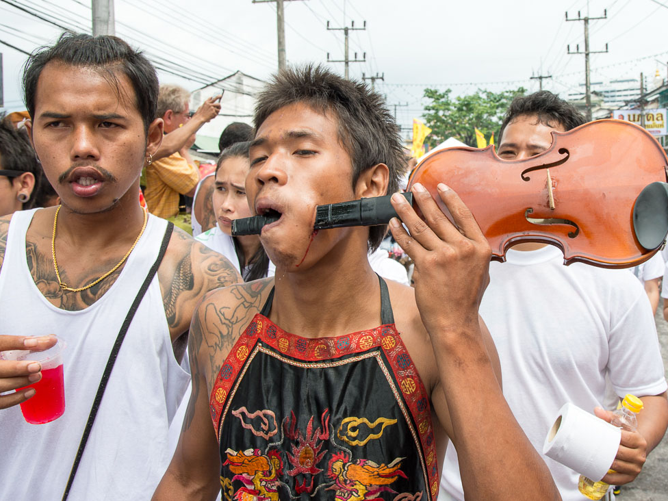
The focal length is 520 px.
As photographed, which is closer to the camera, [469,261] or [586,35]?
[469,261]

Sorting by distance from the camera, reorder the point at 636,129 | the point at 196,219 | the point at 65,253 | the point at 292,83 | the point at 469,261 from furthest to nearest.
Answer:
the point at 196,219
the point at 65,253
the point at 292,83
the point at 636,129
the point at 469,261

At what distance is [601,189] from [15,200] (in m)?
3.37

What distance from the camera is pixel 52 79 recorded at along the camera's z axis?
2.10 metres

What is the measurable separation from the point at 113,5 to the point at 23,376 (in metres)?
6.63

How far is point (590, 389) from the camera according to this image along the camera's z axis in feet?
7.70

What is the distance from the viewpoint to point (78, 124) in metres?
2.05

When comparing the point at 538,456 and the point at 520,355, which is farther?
the point at 520,355

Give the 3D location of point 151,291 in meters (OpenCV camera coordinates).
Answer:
(-0.73, 0.17, 2.13)

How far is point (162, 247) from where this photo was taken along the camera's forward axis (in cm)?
227

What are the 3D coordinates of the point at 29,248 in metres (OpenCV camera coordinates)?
(-1.27, -0.01, 2.21)

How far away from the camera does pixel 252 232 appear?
1.58 meters

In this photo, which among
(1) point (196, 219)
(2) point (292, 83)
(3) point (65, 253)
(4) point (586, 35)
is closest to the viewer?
(2) point (292, 83)

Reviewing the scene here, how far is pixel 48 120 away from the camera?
6.75 ft

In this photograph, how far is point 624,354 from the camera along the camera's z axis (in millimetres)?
2287

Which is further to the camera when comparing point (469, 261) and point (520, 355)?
point (520, 355)

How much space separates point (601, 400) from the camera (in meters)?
2.44

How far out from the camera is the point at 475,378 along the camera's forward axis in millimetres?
1306

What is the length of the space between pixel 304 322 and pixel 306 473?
18.3 inches

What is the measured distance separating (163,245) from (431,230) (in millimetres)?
1375

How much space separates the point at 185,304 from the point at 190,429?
0.53m

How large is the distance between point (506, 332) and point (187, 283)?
1.44 metres

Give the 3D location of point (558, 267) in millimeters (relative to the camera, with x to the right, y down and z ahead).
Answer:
(1051, 78, 2427)
